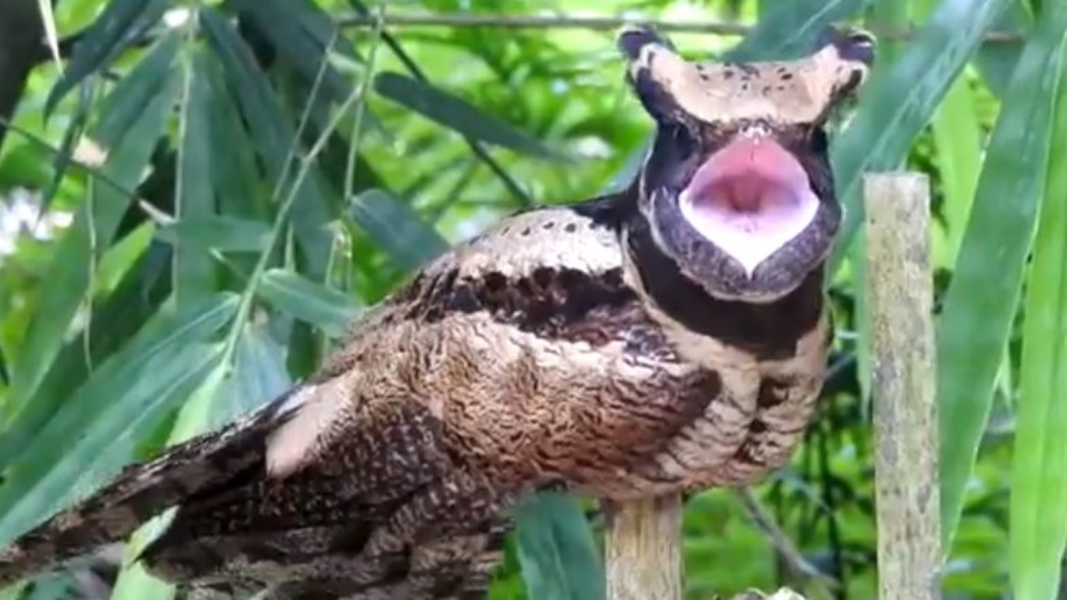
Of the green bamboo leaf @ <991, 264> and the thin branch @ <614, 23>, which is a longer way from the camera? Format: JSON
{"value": "thin branch"}
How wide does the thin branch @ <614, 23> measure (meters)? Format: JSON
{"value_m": 0.004}
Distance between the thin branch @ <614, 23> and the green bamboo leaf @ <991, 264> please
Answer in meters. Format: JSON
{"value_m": 0.301}
